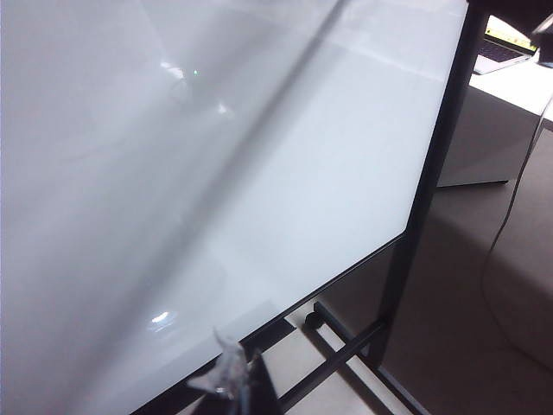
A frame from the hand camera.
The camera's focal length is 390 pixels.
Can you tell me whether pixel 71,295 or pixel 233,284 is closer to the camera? pixel 71,295
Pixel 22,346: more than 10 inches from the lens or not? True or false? True
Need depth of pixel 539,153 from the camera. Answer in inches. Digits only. 85.7
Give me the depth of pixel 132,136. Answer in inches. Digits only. 12.7
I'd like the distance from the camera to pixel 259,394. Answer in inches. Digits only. 3.3
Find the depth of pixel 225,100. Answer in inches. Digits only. 14.1
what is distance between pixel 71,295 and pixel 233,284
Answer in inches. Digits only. 7.9
